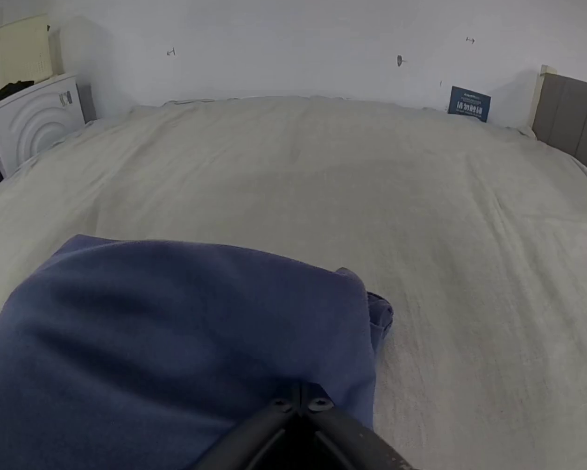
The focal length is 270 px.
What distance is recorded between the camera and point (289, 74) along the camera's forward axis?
97.6cm

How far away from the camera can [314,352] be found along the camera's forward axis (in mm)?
103

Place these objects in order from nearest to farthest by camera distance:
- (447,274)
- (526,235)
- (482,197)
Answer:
(447,274), (526,235), (482,197)

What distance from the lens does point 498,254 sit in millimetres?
185

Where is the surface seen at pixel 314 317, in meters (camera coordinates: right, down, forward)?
(0.009, 0.035, 0.109)

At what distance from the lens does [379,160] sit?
32.8cm

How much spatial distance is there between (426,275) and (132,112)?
128.6 centimetres

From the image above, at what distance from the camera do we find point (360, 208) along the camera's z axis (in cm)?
23.8

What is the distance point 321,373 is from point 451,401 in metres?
0.074

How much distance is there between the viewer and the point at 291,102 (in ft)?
2.507

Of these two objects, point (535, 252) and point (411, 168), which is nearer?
point (535, 252)

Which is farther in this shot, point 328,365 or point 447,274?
point 447,274

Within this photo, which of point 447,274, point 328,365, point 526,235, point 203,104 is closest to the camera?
point 328,365

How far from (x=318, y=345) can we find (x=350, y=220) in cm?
13.8

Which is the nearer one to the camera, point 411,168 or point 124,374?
point 124,374

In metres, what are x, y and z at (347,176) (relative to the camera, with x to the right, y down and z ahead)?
(0.060, -0.066, 0.290)

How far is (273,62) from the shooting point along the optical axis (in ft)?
3.137

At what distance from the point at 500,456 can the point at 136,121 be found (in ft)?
3.410

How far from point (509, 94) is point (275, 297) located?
1272 mm

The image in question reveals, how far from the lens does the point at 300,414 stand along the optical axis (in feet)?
0.254

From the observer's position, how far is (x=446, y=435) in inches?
3.44

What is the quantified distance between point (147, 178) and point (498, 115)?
124.0 centimetres

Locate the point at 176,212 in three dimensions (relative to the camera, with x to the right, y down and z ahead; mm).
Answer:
(-114, -24, 245)
